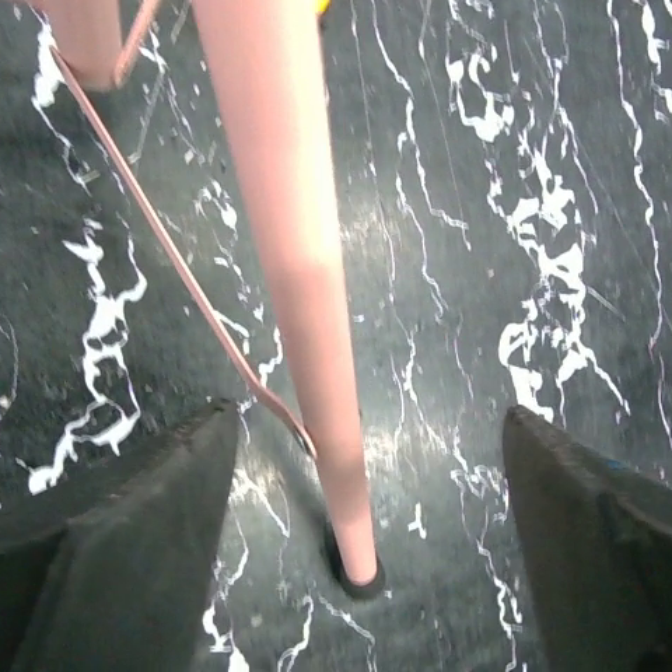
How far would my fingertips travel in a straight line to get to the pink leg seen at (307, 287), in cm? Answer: 5.9 cm.
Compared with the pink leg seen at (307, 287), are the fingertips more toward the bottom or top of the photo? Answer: Bottom.
